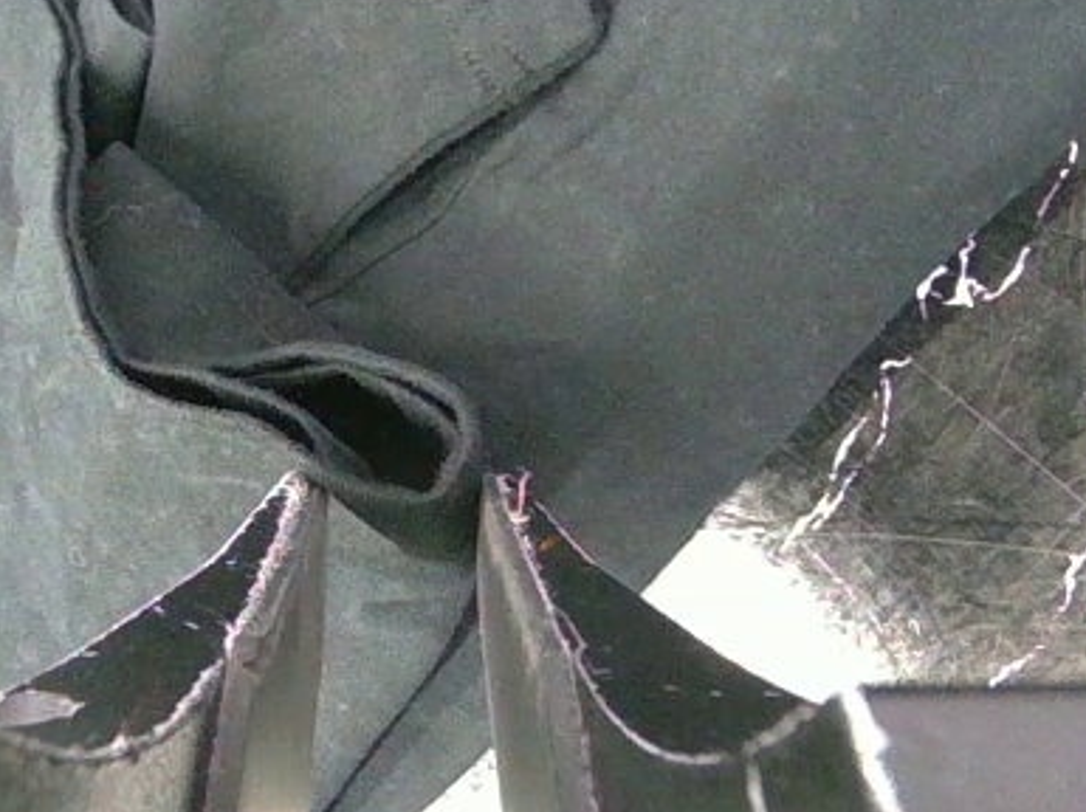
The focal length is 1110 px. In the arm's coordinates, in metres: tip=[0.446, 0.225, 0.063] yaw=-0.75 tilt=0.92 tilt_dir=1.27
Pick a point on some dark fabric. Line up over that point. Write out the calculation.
Dark fabric: pixel (235, 74)
Where the gripper would land: (414, 491)
Error right in the image ≈ -0.047 m
Error up in the image ≈ 0.064 m
Image right, in the arm's axes = (cos(yaw), sin(yaw)) = (cos(-0.75), sin(-0.75)) = (0.732, -0.682)
Image up, in the arm's axes = (-sin(yaw), cos(yaw)) = (0.682, 0.732)
Move = error right · image right + error up · image up = -0.047 · (0.732, -0.682) + 0.064 · (0.682, 0.732) = (0.009, 0.079) m
Target = tip + move = (0.446, 0.225) + (0.009, 0.079) = (0.455, 0.304) m
Length of the move = √(0.009² + 0.079²) = 0.080 m
Already lined up (within 0.02 m)? 0.080 ≥ 0.02, so no
